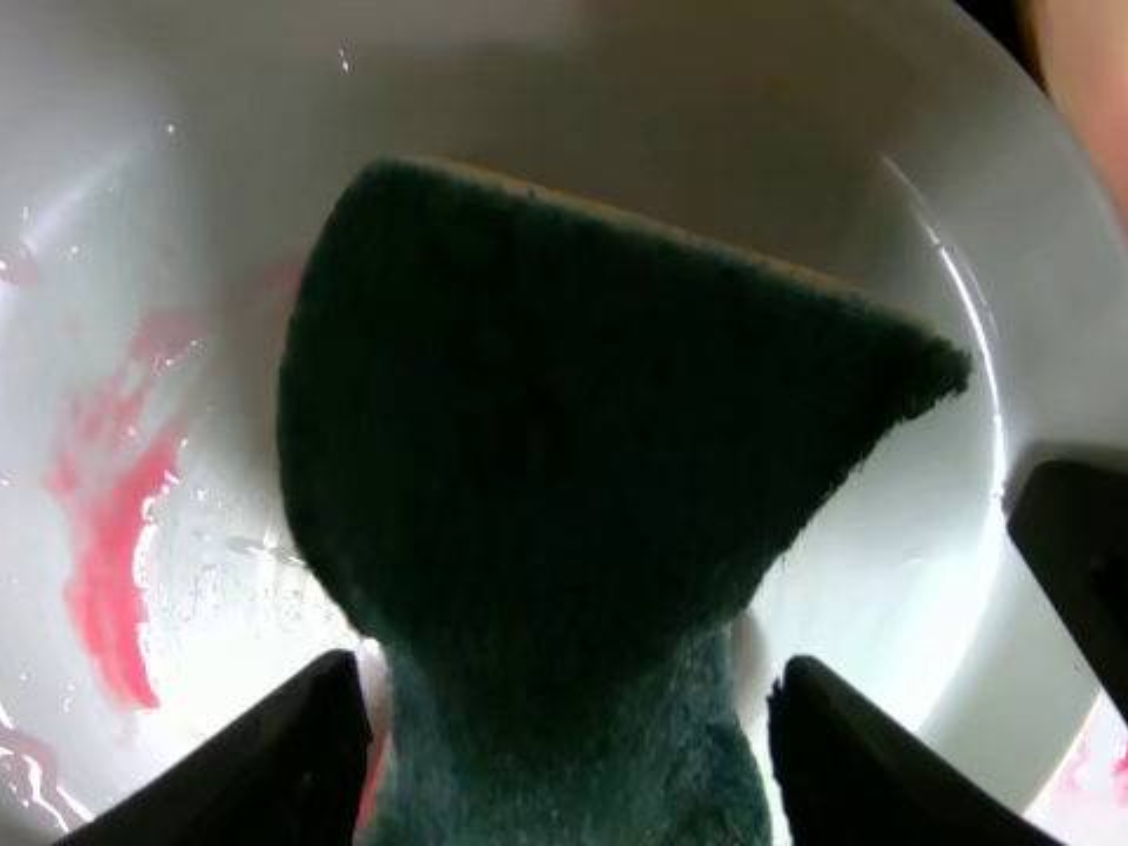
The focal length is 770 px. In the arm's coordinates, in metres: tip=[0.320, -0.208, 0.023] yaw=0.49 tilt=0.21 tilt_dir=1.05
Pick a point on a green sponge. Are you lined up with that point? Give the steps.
Green sponge: at (588, 395)
Going straight down, the gripper lands at: (563, 695)
Offset right in the picture ≈ 0.001 m
Offset up in the picture ≈ 0.042 m
Picture right, in the arm's axes = (cos(yaw), sin(yaw)) = (cos(0.49), sin(0.49)) = (0.882, 0.471)
Picture up, in the arm's axes = (-sin(yaw), cos(yaw)) = (-0.471, 0.882)
Move = offset right × picture right + offset up × picture up = 0.001 × (0.882, 0.471) + 0.042 × (-0.471, 0.882) = (-0.019, 0.038) m
Goal = tip + move = (0.320, -0.208) + (-0.019, 0.038) = (0.301, -0.170) m
Length of the move = √((-0.019)² + 0.038²) = 0.042 m
Lined up (within 0.02 m)? 0.042 ≥ 0.02, so no
